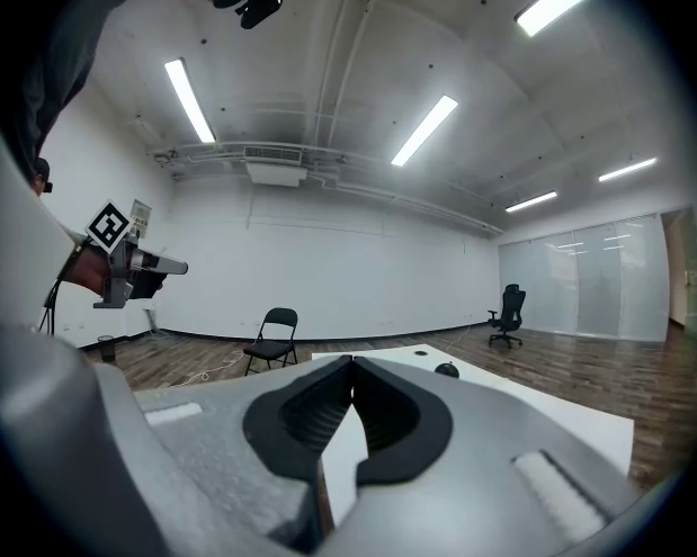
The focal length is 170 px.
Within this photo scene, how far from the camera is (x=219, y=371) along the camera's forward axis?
1.449 metres

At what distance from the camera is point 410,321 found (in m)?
3.149

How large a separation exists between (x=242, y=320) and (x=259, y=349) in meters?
1.409

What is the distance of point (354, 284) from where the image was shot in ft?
9.504

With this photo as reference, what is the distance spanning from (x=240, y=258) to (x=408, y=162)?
3395 mm

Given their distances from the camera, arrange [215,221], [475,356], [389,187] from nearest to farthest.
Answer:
[475,356] → [215,221] → [389,187]

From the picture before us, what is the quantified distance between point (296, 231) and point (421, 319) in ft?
9.390

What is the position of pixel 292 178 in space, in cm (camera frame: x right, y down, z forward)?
(-86.6, -152.5, 230.7)

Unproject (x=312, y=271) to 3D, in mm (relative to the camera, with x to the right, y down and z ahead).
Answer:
(-587, -110, 2738)

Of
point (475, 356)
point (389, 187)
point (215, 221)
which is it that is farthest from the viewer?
point (389, 187)

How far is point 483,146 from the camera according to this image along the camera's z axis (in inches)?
75.74

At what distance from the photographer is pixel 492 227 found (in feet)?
10.210

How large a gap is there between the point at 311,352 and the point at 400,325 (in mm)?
1709

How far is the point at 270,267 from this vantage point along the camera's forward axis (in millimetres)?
2582

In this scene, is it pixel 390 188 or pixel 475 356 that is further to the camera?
pixel 390 188

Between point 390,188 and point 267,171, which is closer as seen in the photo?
point 267,171

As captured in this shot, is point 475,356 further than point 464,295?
No

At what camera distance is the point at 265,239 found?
2.560m

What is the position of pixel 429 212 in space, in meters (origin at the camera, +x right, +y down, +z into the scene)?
(1.524, -1.254, 2.893)

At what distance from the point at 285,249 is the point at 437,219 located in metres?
3.142

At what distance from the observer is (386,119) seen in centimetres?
182.3

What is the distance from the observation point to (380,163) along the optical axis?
8.545ft

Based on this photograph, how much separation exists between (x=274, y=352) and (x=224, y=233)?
2.213 meters
